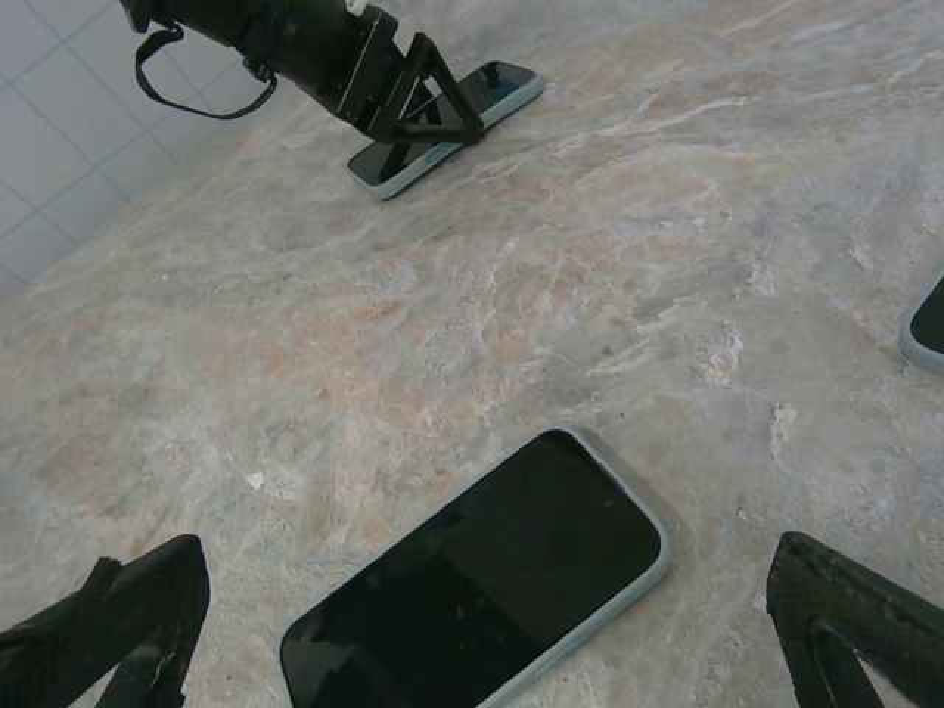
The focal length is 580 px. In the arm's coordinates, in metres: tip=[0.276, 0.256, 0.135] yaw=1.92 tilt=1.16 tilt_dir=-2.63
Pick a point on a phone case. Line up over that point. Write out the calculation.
Phone case: at (528, 92)
Where the gripper would land: (623, 689)
Offset right in the picture ≈ -0.008 m
Offset up in the picture ≈ 0.371 m
Picture right, in the arm's axes = (cos(yaw), sin(yaw)) = (cos(1.92), sin(1.92)) = (-0.342, 0.940)
Picture up, in the arm's axes = (-sin(yaw), cos(yaw)) = (-0.940, -0.342)
Move = offset right · picture right + offset up · picture up = -0.008 · (-0.342, 0.940) + 0.371 · (-0.940, -0.342) = (-0.346, -0.134) m
Goal = tip + move = (0.276, 0.256) + (-0.346, -0.134) = (-0.070, 0.122) m
Distance to move = √((-0.346)² + (-0.134)²) = 0.371 m
Lined up before moving (within 0.02 m)? 0.371 ≥ 0.02, so no
